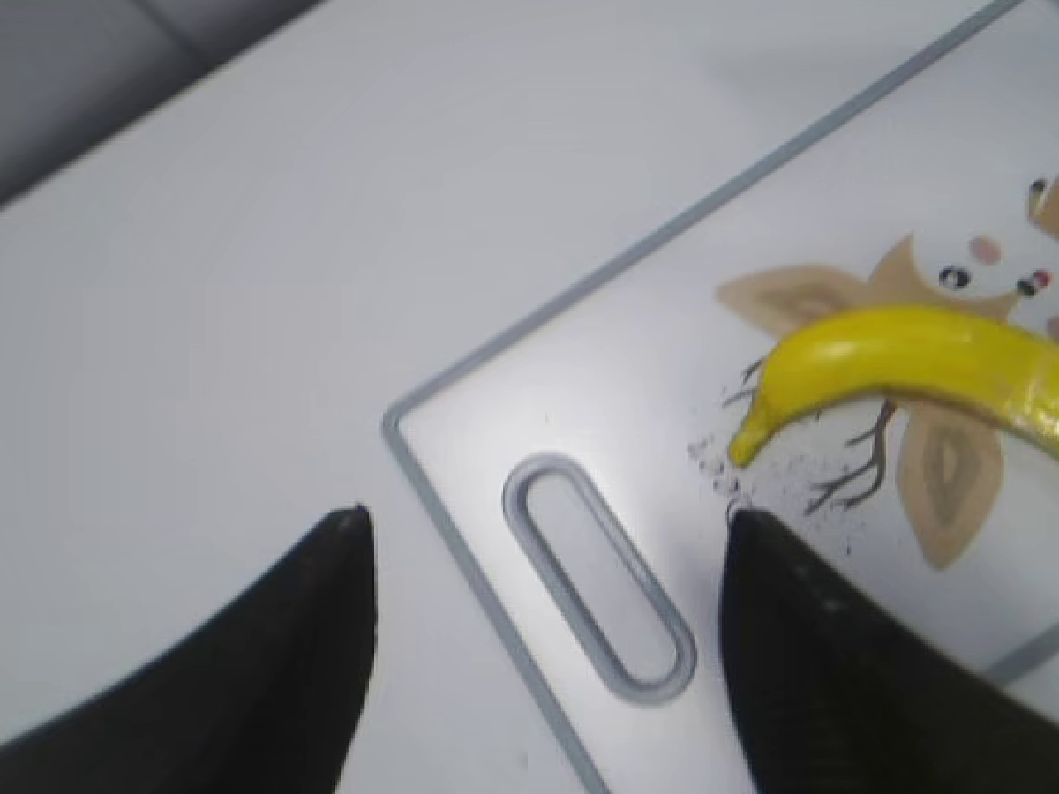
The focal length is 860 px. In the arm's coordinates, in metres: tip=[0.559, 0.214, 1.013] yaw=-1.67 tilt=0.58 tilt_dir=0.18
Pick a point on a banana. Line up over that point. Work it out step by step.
Banana: pixel (1028, 383)
Spot straight below the gripper: (644, 543)
Error right in the picture ≈ 0.139 m
Error up in the picture ≈ 0.059 m
Picture right, in the arm's axes = (cos(yaw), sin(yaw)) = (cos(-1.67), sin(-1.67)) = (-0.099, -0.995)
Picture up, in the arm's axes = (-sin(yaw), cos(yaw)) = (0.995, -0.099)
Move = error right · picture right + error up · picture up = 0.139 · (-0.099, -0.995) + 0.059 · (0.995, -0.099) = (0.045, -0.144) m
Target = tip + move = (0.559, 0.214) + (0.045, -0.144) = (0.604, 0.070) m
Length of the move = √(0.045² + (-0.144)²) = 0.151 m
Lined up already (within 0.02 m)? 0.151 ≥ 0.02, so no
